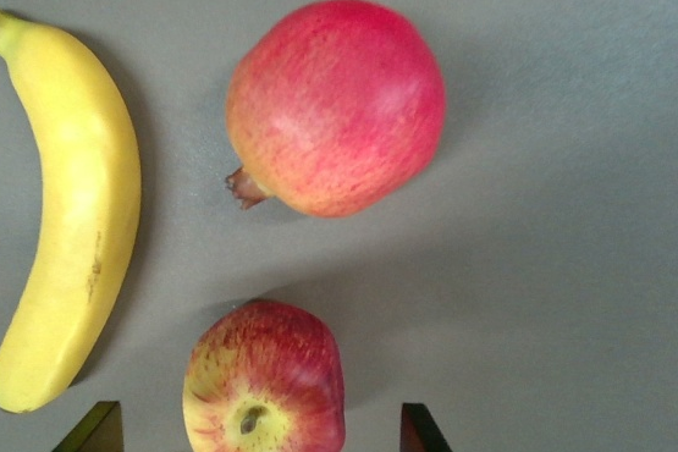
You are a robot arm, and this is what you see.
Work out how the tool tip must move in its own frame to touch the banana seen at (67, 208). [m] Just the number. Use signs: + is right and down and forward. [-0.082, -0.076, 0.037]
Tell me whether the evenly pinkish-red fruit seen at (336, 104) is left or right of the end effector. right
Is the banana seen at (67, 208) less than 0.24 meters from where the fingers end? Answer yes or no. Yes
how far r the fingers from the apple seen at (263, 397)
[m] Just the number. 0.013
